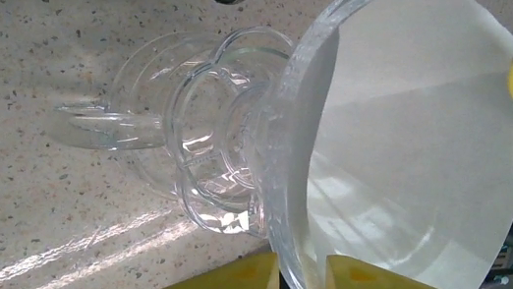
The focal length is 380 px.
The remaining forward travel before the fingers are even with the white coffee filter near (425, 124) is 6 cm.
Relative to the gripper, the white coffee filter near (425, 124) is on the right.
